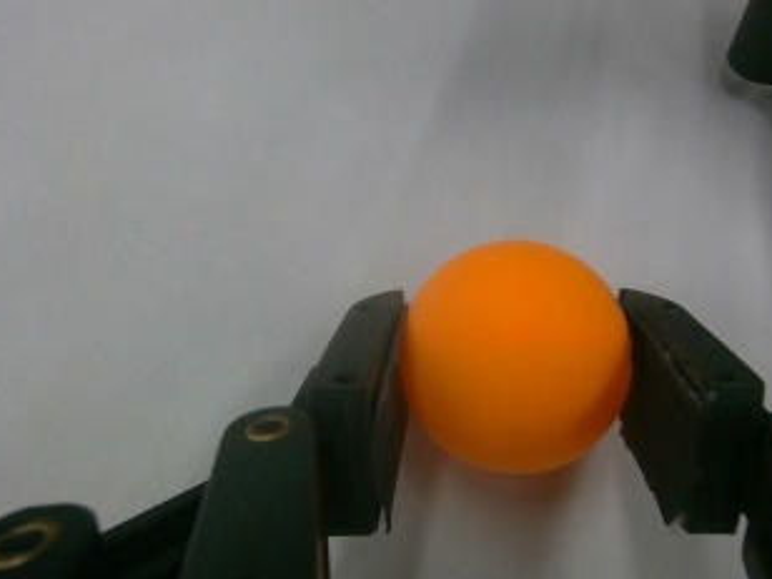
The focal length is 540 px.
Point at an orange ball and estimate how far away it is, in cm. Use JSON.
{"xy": [515, 359], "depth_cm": 7.4}
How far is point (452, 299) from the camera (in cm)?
8.1
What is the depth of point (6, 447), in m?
0.097
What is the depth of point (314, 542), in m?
0.051
